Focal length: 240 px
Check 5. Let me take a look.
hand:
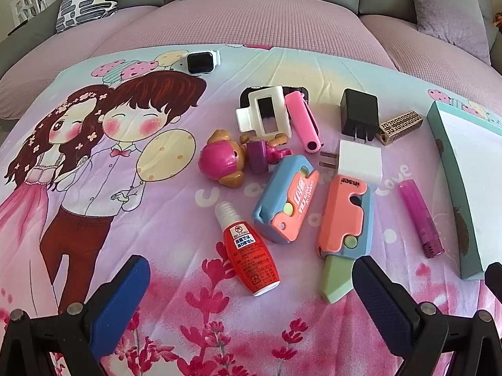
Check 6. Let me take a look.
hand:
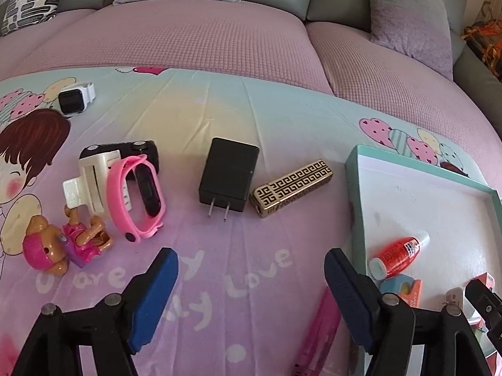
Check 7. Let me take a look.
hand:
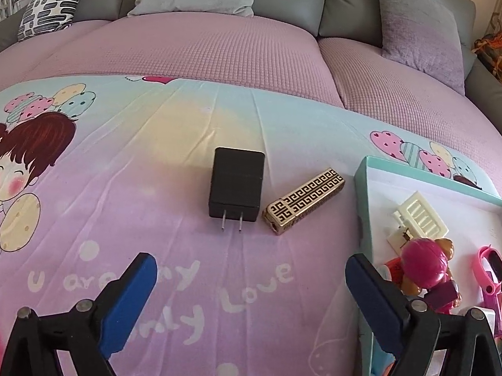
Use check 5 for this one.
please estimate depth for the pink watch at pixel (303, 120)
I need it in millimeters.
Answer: 198
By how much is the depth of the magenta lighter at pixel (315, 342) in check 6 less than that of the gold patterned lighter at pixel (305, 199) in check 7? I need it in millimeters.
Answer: 48
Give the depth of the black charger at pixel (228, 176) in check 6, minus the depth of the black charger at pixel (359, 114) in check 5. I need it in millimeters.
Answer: -41
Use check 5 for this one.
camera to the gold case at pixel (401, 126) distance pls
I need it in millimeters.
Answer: 233
